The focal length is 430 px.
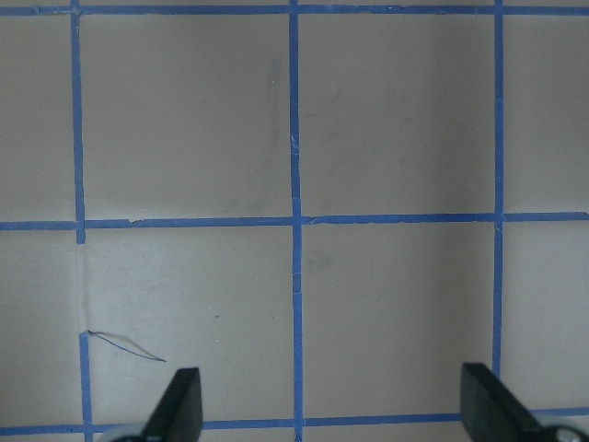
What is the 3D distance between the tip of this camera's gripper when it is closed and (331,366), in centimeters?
36.8

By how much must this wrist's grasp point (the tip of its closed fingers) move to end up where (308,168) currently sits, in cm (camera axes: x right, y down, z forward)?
(0.3, -11.9, 33.4)

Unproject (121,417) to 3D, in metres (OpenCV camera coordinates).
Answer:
(-0.206, 0.231, 0.502)

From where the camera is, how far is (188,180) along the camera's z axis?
1.606 feet

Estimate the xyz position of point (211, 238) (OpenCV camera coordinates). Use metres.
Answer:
(-0.098, 0.021, 0.494)

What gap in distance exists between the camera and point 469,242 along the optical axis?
0.51m

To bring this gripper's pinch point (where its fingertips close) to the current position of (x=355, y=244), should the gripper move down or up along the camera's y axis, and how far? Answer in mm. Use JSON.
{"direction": "up", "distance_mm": 30}

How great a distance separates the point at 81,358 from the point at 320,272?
29.6 centimetres

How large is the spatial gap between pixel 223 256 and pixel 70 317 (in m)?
0.19

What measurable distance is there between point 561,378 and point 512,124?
12.39 inches

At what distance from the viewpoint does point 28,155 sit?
48.1 cm

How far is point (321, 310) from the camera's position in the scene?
504mm

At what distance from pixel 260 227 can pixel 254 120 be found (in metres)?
0.12

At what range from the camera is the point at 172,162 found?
487 mm

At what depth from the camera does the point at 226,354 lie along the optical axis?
503 mm

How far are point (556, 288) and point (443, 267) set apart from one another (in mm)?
142

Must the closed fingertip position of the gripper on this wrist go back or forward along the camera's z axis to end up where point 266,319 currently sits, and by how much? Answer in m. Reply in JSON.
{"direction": "forward", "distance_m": 0.342}

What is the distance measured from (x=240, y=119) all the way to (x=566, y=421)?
53.8 cm

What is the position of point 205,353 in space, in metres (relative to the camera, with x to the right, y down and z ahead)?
(-0.106, 0.155, 0.502)

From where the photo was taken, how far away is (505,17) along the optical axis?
0.49 m

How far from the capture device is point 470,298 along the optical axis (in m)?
0.51

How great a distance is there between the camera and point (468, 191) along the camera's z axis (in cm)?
50.2
